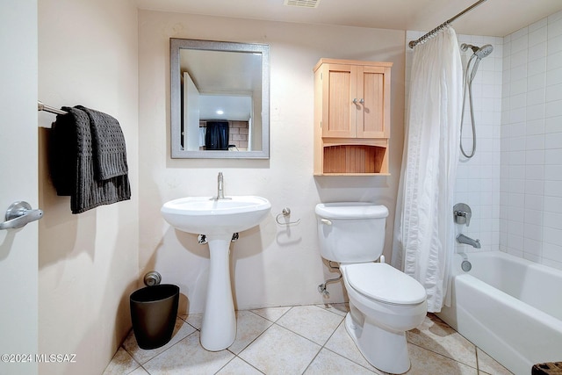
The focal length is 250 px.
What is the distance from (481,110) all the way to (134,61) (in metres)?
2.56

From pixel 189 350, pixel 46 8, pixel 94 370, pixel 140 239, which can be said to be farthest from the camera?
pixel 140 239

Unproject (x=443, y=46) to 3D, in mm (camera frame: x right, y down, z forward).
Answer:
(1007, -874, 1533)

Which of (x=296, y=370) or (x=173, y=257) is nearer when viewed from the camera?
(x=296, y=370)

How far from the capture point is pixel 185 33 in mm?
1658

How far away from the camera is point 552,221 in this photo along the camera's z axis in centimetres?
167

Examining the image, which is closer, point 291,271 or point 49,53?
point 49,53

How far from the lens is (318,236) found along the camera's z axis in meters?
1.82

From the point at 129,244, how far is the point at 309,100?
1534 millimetres

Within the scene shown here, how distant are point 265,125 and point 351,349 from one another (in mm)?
1494

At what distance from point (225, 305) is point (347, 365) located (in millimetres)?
735

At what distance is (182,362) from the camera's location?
133 centimetres

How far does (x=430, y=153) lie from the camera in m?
1.57

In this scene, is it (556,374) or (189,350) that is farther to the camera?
(189,350)

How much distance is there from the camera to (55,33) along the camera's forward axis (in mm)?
912

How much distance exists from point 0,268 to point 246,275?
1.39 metres

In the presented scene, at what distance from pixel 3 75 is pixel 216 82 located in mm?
1253

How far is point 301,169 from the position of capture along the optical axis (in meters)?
1.82

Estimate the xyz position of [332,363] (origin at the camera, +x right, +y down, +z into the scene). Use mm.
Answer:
(274, 938, 1325)

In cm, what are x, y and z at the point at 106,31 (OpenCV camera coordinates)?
(-88, -79, 125)

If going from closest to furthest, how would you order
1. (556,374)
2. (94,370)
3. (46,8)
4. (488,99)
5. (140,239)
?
(556,374) → (46,8) → (94,370) → (140,239) → (488,99)

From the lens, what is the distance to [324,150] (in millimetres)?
1807

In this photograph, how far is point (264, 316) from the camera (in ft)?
5.69
